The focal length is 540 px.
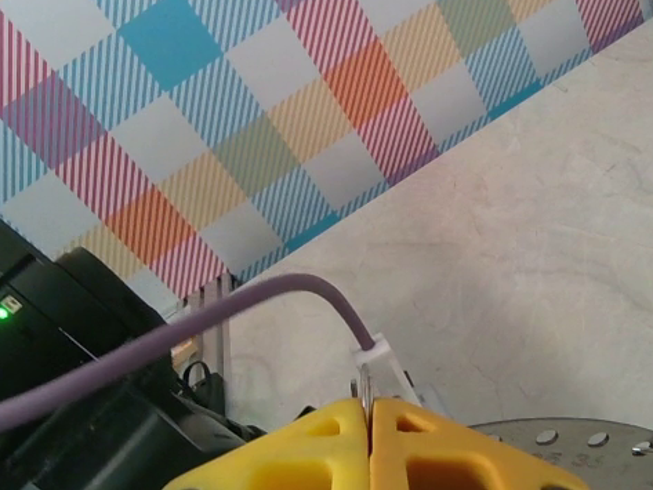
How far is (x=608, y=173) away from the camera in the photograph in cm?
50.3

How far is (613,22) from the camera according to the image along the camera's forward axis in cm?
73.3

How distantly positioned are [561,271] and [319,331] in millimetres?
250

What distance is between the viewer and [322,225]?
2.602ft

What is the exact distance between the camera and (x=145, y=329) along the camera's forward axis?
238 millimetres

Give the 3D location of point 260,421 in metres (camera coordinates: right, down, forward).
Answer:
(-0.062, 0.166, 0.519)

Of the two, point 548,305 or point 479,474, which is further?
point 548,305

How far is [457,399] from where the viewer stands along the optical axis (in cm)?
41.1

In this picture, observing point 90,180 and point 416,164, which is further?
point 416,164

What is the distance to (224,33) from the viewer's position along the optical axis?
2.140ft

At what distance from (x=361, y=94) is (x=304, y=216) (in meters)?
0.188

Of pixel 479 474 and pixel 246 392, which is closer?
pixel 479 474

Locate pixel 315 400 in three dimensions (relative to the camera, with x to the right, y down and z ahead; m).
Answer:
(-0.009, 0.142, 0.500)

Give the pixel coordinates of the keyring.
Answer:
[363, 381]

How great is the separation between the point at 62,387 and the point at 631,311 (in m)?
0.369

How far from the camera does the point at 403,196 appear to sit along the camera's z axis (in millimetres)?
682

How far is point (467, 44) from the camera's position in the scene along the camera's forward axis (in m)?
0.710

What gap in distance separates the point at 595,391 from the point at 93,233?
2.074 feet
